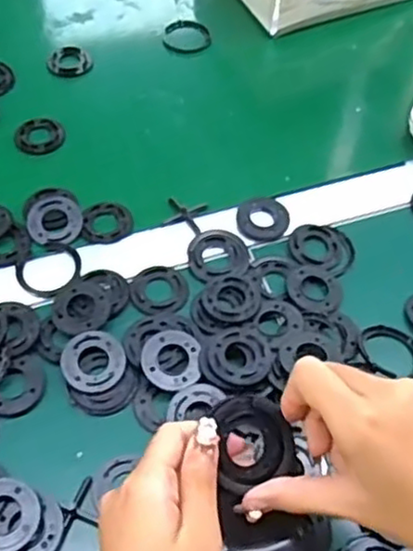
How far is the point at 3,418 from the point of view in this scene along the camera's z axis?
0.462 m

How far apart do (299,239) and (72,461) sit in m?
0.246

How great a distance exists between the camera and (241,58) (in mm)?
705

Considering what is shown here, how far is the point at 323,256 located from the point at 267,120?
0.548ft

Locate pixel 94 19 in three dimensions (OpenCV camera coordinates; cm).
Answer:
(-12.1, -27.5, 71.3)

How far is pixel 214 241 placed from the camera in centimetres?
55.0

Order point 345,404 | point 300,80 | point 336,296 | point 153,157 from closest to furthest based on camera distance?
point 345,404 → point 336,296 → point 153,157 → point 300,80

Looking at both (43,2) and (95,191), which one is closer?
(95,191)

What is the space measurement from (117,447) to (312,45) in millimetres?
512

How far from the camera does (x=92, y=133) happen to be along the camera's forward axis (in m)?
0.614

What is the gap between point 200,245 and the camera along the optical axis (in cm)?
54.7

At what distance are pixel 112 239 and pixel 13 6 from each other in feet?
1.092

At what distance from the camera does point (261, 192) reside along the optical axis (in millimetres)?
576

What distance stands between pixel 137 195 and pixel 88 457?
226mm

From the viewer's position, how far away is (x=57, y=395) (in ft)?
1.553

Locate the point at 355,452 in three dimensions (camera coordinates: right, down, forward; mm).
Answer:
(69, 82, 317)

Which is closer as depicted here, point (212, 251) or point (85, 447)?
point (85, 447)

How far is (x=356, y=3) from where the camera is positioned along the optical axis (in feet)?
2.364

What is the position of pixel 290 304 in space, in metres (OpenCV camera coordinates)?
(0.063, 0.021, 0.511)

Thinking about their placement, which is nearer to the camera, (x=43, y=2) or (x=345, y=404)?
(x=345, y=404)

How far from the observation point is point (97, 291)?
509 millimetres

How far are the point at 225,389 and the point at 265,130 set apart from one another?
27.2 cm

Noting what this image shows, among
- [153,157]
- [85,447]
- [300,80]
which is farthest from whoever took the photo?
[300,80]
